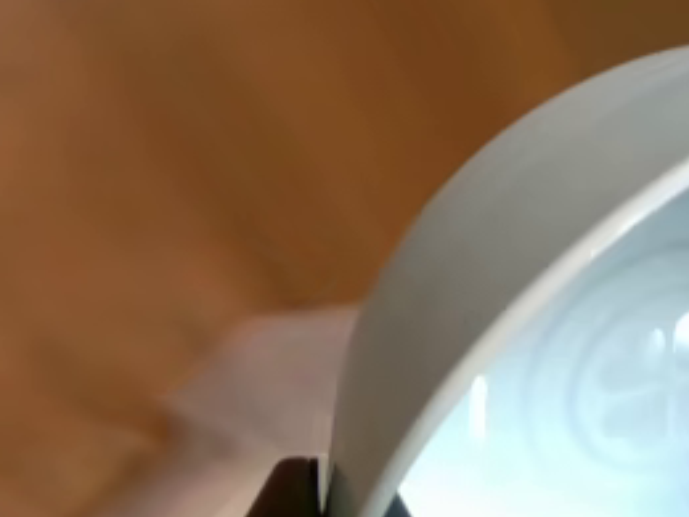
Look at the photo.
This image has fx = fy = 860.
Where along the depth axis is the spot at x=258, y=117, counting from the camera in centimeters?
37.7 centimeters

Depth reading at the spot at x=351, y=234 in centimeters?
40.6 centimeters

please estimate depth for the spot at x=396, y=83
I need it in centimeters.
42.3 centimeters

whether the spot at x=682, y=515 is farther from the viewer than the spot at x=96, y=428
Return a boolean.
false

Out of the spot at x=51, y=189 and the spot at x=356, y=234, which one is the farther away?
the spot at x=356, y=234

